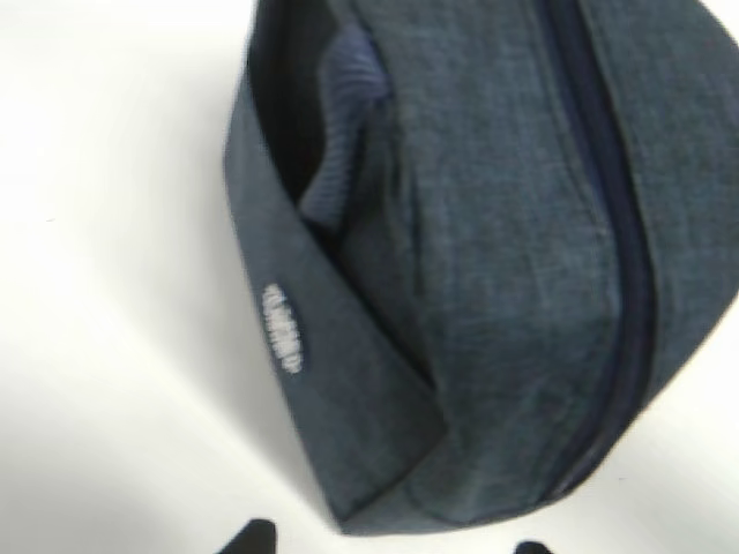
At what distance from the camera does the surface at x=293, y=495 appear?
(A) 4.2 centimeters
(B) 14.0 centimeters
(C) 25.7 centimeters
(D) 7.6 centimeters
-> C
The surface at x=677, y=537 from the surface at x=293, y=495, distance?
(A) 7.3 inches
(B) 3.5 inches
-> A
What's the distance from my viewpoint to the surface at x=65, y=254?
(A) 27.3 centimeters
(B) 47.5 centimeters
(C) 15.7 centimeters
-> A
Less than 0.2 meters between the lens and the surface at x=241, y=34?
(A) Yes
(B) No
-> B
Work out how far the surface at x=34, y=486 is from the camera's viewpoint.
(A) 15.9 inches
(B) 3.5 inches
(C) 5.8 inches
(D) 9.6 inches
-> D
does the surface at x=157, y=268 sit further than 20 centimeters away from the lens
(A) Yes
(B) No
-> A
